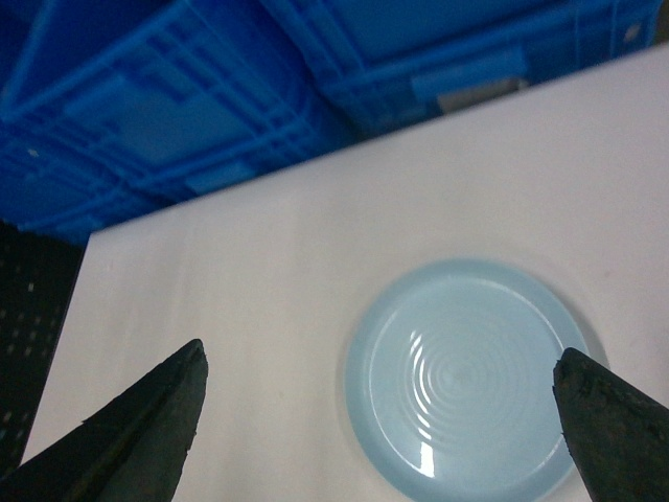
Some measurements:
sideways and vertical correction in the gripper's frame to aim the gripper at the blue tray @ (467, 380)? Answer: The gripper should go 0.084m right and 0.167m down.
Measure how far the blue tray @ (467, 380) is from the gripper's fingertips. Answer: It's 0.243m.
